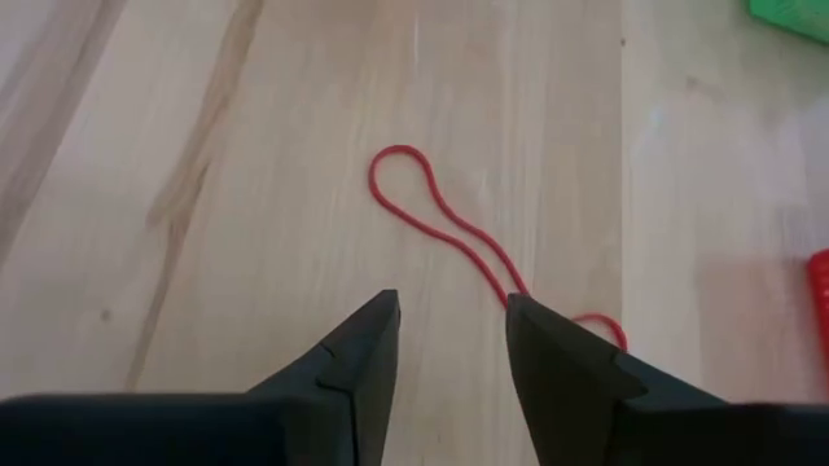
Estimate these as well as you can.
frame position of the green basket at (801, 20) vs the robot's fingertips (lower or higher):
higher
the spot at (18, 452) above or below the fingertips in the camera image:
below
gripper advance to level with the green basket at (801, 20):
22 centimeters
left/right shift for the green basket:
25 centimeters to the right
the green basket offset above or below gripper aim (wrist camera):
9 centimeters up
